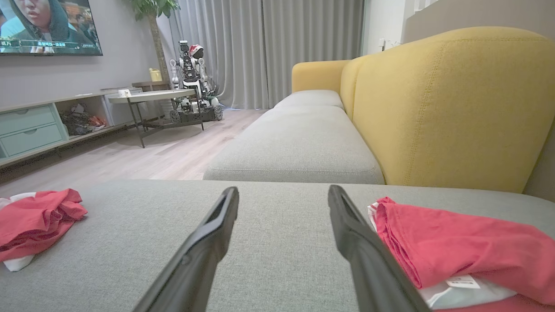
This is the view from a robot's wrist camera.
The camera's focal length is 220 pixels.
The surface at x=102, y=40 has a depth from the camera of 2.6 metres.
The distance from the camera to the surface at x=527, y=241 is 0.2 metres.
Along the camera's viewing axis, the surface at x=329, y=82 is 2.8 metres out.
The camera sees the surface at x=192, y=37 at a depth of 3.9 metres.
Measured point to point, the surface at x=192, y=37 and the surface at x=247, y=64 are 1.0 metres apart.
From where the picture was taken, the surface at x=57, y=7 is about 2.1 metres away.
